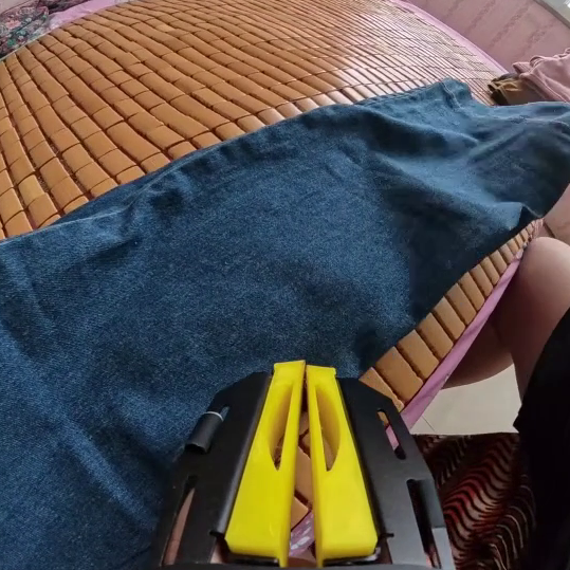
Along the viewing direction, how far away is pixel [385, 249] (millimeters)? approximately 238 mm
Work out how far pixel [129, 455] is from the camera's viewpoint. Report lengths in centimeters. approximately 13.7 cm
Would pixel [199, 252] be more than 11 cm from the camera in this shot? yes
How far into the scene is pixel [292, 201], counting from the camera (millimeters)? approximately 243 mm
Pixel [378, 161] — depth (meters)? approximately 0.284 m
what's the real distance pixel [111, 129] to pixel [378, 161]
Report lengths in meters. approximately 0.272 m
